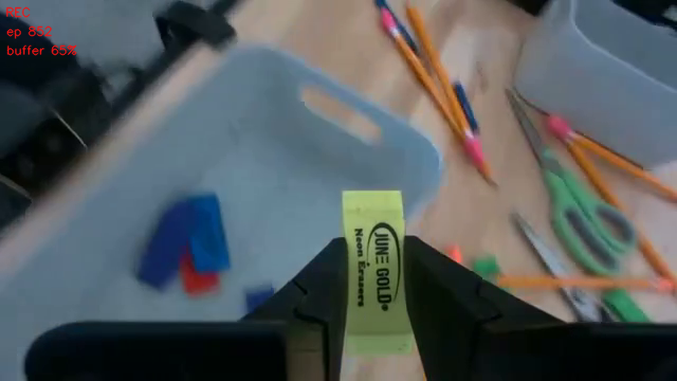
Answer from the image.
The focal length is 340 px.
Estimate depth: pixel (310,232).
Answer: 9.4 inches.
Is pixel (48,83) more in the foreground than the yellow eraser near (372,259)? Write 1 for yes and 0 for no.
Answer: 0
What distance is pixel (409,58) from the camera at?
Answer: 12.6 inches.
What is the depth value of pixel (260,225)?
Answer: 9.1 inches.
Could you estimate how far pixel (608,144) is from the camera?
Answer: 13.2 inches.
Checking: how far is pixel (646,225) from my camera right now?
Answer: 12.6 inches.
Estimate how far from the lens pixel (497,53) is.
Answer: 14.2 inches.
